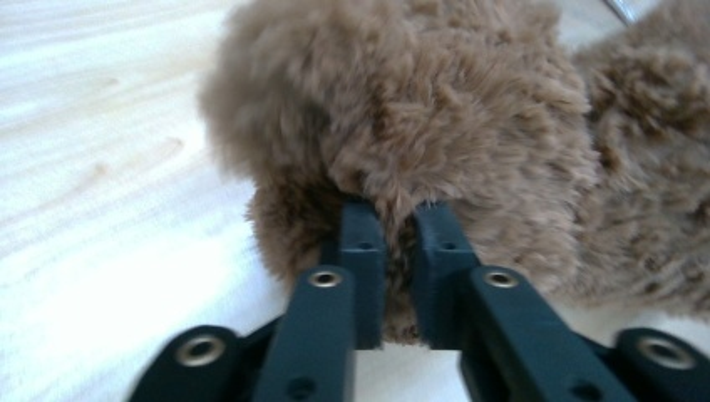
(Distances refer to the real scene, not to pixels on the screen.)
Q: distance between pixel (210, 20) and pixel (447, 176)? Round it.
It comes to 25 cm.
Pixel (447, 176) — depth? Round it.
Somewhere near 10 cm.
Give the depth of pixel (24, 191) relative to the camera. Round it.
Approximately 19 cm.
Which would the camera see as farther away: pixel (94, 51) or pixel (508, 304)?
Pixel (94, 51), it's more distant.
Looking at this photo, is pixel (210, 253) or pixel (513, 283) farther from where the picture was taken?
Pixel (210, 253) is further away.
From this vantage point, how far off is pixel (210, 20)? Round it.
Close to 27 cm.
Checking: how far is pixel (513, 283) from pixel (94, 51)? Round it.
Just about 29 cm.
